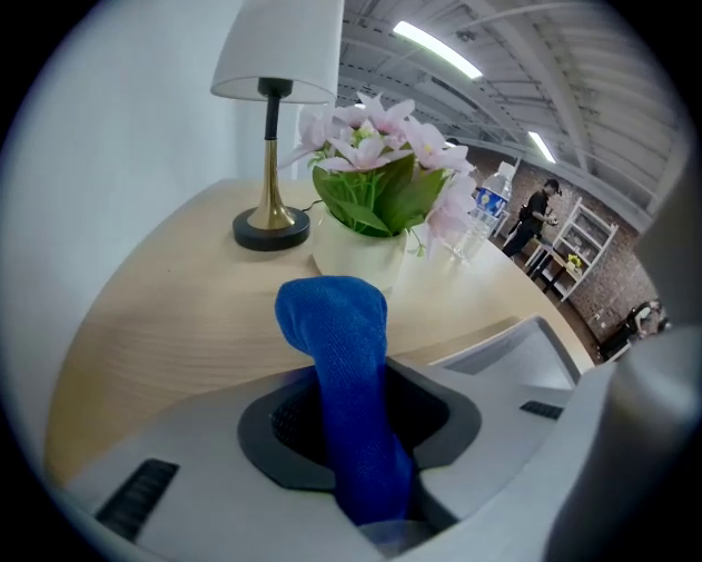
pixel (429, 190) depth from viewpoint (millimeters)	115
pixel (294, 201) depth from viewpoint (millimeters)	398
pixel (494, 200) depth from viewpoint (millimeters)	253
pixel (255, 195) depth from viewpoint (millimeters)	394
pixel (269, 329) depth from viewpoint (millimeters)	152
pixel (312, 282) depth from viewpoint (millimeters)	111
